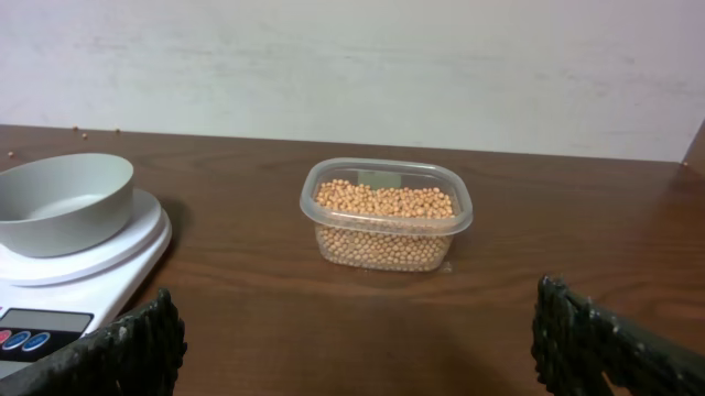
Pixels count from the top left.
the bowl at (67, 191) camera range: 13.9 inches
the scale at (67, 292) forward distance from tips along the gripper's pointing direction: 6.0 inches
end effector lateral offset to the scale: left by 8.9 inches
